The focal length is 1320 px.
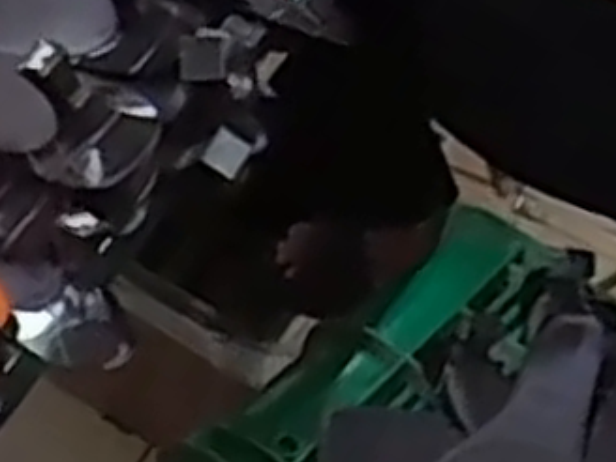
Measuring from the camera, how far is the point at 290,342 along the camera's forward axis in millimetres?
1309

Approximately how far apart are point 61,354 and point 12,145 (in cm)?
8.9

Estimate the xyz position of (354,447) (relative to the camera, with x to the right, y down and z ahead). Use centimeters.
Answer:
(2.7, 13.1, 80.4)

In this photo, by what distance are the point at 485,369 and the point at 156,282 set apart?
0.495 metres

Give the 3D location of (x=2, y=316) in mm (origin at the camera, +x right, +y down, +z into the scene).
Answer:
(-116, 32, 491)

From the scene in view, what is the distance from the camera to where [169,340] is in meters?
1.290

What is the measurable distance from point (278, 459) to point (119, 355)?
1.004 feet

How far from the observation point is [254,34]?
63.8 cm

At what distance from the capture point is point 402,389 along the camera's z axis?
0.856 metres

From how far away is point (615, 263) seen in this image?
1.377m

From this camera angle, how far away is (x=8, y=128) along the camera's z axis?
0.526 m

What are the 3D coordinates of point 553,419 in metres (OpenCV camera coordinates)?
(0.148, 0.116, 0.828)

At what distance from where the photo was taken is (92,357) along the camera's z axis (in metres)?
0.506

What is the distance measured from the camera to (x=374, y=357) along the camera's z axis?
34.50 inches

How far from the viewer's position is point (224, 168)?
602 mm
